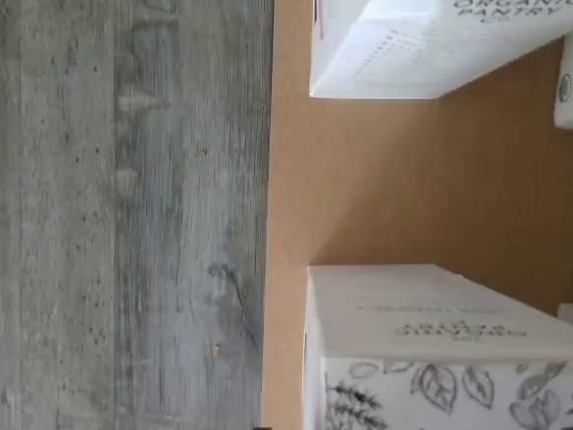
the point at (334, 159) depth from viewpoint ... 30 cm.
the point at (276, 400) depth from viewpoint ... 31 cm.
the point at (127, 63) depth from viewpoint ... 36 cm.
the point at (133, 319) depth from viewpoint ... 37 cm.
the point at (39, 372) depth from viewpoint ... 37 cm.
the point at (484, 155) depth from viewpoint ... 30 cm.
